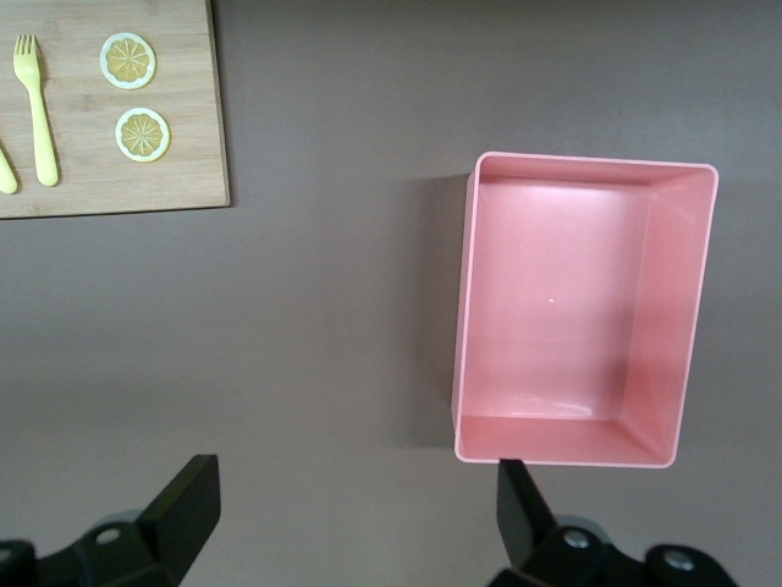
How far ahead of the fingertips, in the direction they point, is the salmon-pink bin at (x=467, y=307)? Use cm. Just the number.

31.7

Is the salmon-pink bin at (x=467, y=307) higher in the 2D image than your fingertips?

yes

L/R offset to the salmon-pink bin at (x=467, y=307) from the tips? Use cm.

right: 8.8

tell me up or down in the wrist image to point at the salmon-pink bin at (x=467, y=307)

up

